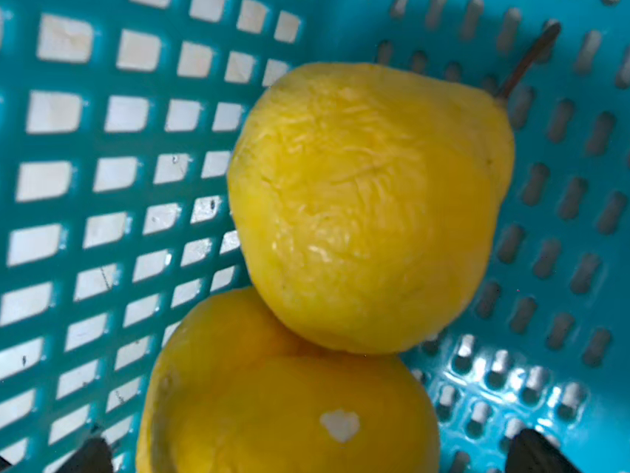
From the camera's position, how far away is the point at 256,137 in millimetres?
92

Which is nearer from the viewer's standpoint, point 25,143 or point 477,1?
point 25,143

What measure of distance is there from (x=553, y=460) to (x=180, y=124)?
8.7 cm

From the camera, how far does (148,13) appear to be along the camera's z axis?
0.262 ft

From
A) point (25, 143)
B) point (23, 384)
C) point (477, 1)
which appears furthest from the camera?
point (477, 1)

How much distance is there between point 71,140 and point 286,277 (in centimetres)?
4.2

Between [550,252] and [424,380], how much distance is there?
0.155ft

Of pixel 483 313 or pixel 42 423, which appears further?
pixel 483 313

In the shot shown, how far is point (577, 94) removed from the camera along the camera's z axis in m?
0.113

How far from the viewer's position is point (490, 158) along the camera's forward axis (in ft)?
0.320

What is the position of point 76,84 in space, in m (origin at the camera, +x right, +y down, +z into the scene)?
(-0.037, -0.022, 0.075)

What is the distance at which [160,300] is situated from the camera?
4.62 inches

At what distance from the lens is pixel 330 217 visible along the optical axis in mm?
83

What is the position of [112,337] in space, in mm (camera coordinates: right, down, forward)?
(-43, 19, 108)

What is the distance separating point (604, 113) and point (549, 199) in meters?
0.022

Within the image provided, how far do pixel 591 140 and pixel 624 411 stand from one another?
64mm

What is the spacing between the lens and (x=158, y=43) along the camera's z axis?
0.283 ft

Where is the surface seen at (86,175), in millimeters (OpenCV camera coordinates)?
(-39, -10, 84)

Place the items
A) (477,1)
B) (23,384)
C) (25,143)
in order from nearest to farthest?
(25,143)
(23,384)
(477,1)

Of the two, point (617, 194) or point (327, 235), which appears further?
point (617, 194)

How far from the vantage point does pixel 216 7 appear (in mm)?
92

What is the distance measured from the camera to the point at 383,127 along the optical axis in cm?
8.4

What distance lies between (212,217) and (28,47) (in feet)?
0.194
